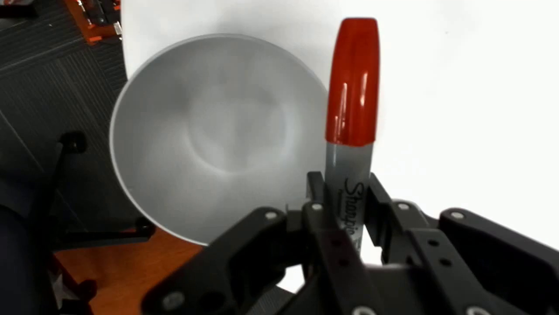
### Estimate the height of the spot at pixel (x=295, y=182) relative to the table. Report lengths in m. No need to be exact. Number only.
0.04

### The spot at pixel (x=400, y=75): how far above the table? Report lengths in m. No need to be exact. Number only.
0.00

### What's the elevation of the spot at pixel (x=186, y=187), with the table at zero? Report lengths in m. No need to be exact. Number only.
0.04

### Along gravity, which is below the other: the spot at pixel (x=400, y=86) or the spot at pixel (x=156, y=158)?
spot at pixel (x=400, y=86)

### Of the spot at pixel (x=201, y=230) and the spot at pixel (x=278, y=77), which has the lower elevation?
spot at pixel (x=278, y=77)

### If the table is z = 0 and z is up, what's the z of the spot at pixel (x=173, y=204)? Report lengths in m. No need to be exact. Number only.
0.06

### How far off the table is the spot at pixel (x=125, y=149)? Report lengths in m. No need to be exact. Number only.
0.06

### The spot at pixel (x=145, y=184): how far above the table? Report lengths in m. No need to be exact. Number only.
0.06

